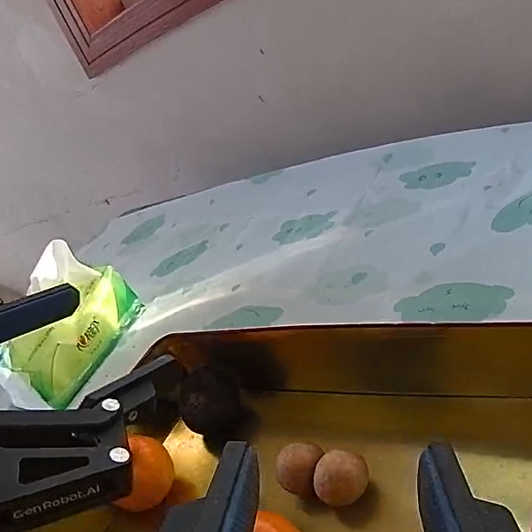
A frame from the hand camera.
- Which object is smaller, the brown fruit near (339, 477) or the dark wrinkled fruit near (212, 410), in terms of real physical size?
- The brown fruit
- Going by the photo, to move the brown fruit near (339, 477) to where the dark wrinkled fruit near (212, 410) is, would you go right or left?
- Left
